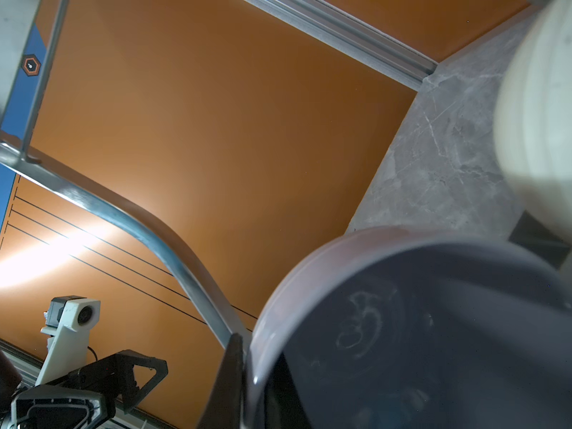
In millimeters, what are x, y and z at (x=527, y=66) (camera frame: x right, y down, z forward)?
(75, -43, 85)

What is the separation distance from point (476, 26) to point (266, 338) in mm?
538

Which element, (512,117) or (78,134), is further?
(78,134)

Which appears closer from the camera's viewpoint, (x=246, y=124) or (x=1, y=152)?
(x=1, y=152)

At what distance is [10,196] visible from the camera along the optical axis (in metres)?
0.501

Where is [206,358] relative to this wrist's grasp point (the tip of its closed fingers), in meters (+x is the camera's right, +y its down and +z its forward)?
(-0.199, 0.299, 0.513)

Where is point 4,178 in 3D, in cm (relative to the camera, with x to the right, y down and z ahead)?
(-67.6, -7.9, 49.2)

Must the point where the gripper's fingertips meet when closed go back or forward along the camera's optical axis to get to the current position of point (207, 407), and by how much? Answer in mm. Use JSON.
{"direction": "back", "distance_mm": 35}

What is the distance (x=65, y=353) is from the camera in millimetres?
257

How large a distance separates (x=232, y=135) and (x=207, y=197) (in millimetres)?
144

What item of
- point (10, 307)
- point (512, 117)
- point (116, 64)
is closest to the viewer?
point (512, 117)

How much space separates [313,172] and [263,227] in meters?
0.165

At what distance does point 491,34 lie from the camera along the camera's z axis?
367 mm

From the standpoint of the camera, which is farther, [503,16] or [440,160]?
[503,16]

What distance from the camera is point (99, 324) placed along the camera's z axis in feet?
1.870

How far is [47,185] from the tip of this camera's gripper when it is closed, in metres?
0.134

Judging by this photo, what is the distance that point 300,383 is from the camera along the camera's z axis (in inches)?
4.49

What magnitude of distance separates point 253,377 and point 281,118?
1.717ft

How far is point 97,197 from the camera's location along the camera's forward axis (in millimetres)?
118

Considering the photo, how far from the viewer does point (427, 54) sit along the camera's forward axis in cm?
50.3

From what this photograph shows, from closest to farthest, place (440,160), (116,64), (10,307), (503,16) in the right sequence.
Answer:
(440,160) → (503,16) → (116,64) → (10,307)

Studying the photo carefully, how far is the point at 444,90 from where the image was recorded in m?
0.411

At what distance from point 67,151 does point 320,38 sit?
0.622m

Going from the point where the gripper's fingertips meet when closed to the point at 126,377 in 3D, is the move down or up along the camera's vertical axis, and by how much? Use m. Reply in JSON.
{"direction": "down", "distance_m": 0.149}

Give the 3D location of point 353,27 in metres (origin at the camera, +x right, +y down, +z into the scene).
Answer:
(0.130, -0.348, 0.494)

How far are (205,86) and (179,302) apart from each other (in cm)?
48.5

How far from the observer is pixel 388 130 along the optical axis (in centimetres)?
55.7
